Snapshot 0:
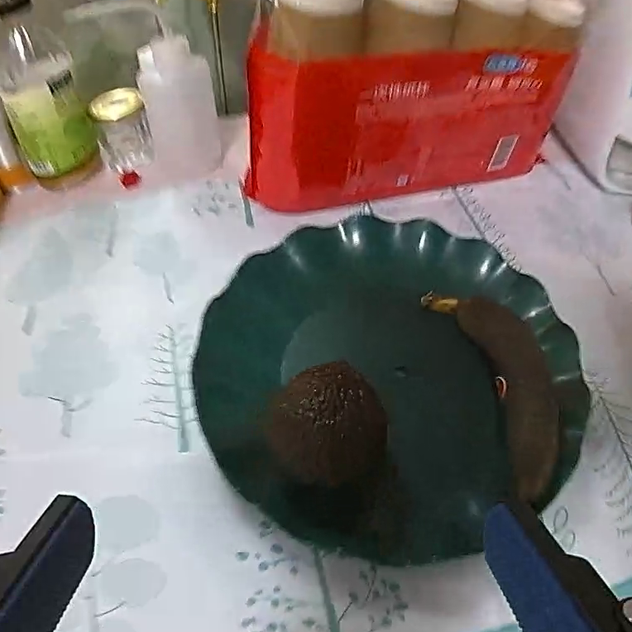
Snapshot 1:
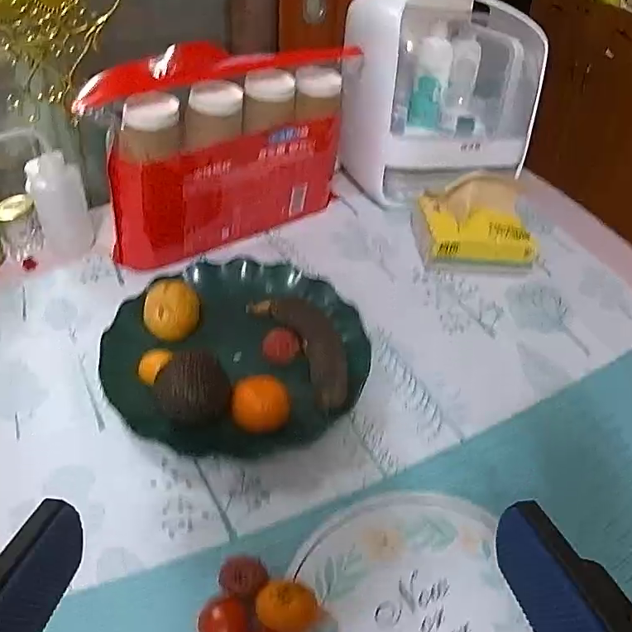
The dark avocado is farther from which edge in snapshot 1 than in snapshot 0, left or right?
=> Right
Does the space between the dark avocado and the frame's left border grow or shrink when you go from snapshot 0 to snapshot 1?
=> Shrink
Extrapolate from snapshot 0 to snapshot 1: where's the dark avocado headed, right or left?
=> Left
